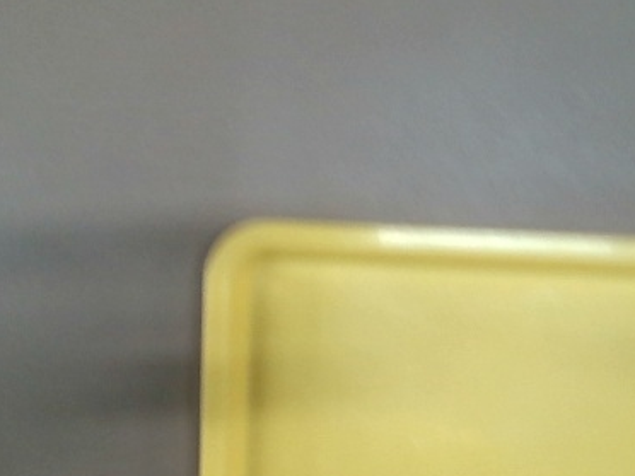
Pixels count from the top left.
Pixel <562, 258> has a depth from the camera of 387 mm.
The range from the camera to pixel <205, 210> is 409 mm.
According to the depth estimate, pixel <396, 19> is 400 mm from the camera.
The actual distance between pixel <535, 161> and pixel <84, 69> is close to 278 mm.
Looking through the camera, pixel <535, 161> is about 402 mm away.
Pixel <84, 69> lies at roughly 407 mm from the camera.
